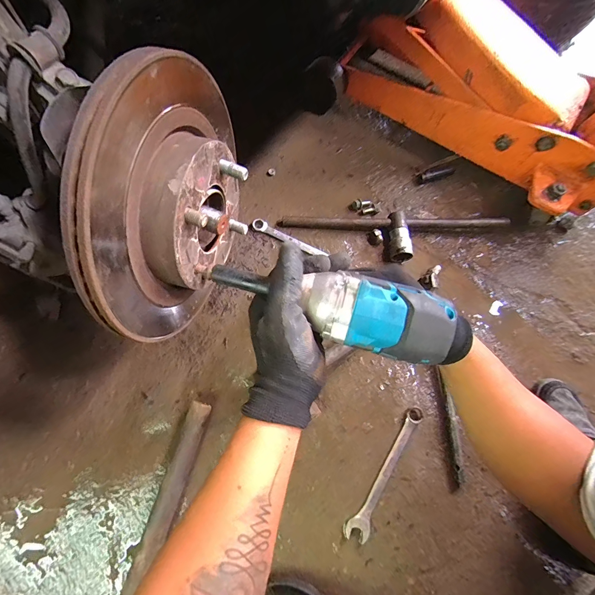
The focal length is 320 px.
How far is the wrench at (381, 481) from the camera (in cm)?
52.9
